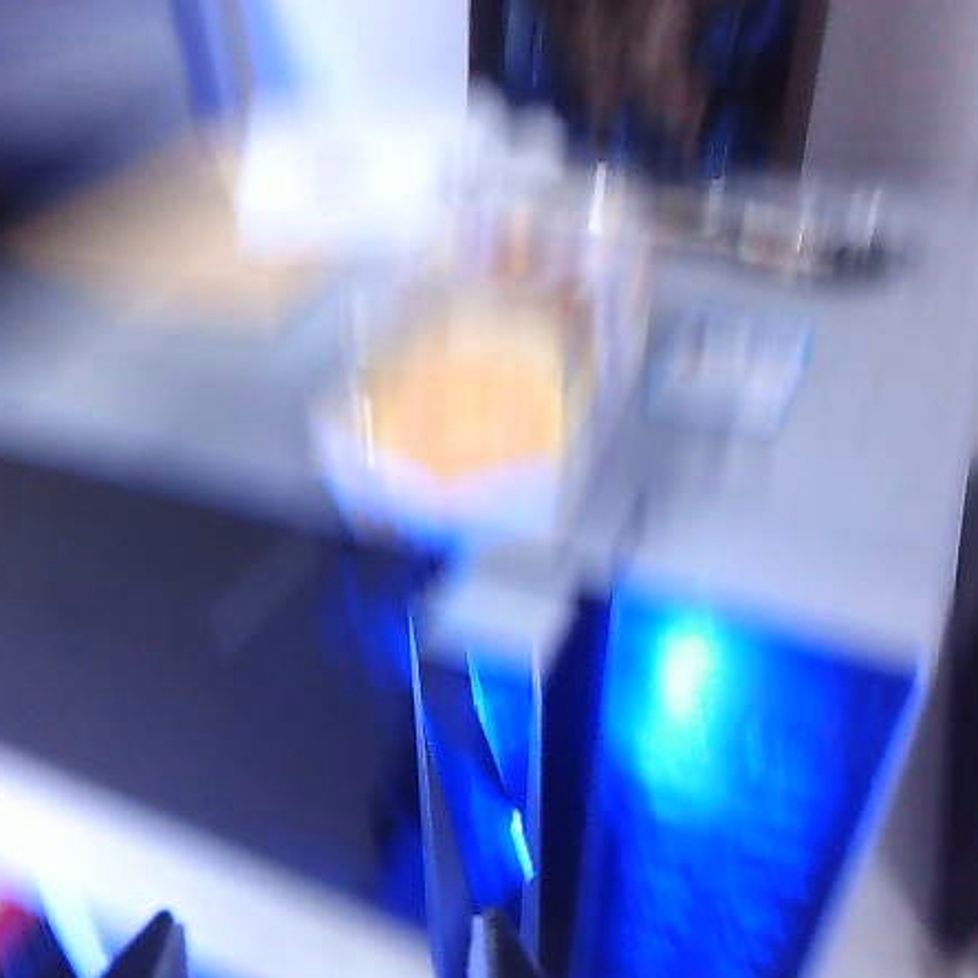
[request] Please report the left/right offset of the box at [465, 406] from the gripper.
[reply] 1.7 cm right.
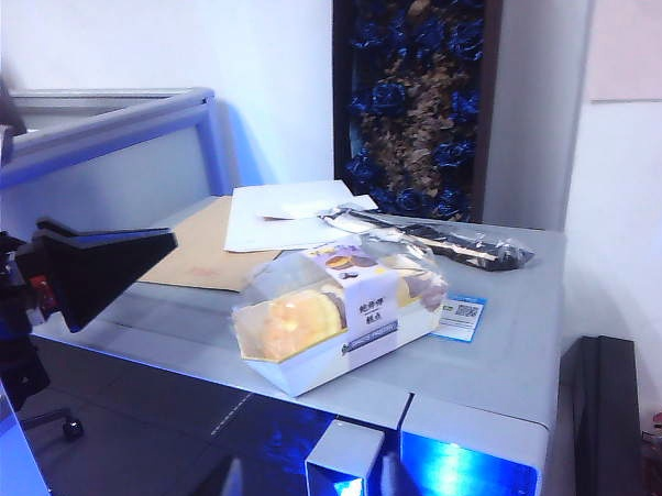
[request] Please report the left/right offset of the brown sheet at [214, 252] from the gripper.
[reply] 14.3 cm left.
